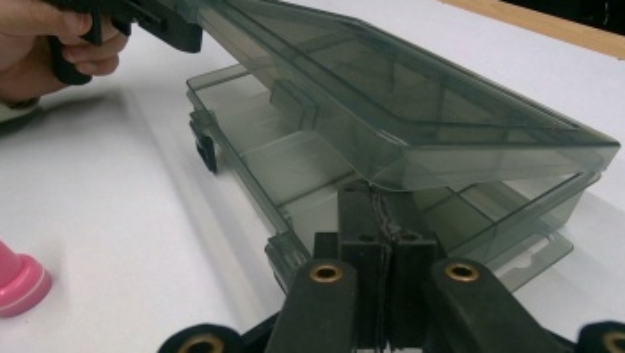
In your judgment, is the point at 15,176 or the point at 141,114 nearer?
the point at 15,176

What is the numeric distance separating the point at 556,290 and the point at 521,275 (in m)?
0.057

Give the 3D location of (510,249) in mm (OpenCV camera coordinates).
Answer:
(73, 27, 137)

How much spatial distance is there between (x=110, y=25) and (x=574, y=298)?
0.306 metres

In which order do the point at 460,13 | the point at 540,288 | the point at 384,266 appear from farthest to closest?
the point at 460,13
the point at 540,288
the point at 384,266

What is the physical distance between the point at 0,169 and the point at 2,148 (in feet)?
0.098

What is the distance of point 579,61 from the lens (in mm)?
301

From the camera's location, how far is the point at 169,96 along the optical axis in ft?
1.080

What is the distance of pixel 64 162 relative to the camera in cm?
27.0

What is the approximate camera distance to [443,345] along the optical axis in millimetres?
68

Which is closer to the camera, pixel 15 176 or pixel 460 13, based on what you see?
pixel 15 176

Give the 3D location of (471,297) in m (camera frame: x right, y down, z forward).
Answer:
(0.026, 0.020, 0.062)

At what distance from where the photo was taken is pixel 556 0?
124.3 cm

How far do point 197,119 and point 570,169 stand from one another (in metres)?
0.186

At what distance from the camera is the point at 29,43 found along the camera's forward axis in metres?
0.266

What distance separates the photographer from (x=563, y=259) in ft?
0.546

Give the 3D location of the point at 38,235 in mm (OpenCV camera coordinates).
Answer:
(-150, 32, 219)

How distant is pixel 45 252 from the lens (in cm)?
20.8

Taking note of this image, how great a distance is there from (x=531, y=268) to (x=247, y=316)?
0.113 meters

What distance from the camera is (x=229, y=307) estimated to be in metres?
0.169

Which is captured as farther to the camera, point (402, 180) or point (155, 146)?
point (155, 146)

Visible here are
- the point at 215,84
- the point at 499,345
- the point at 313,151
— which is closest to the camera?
the point at 499,345
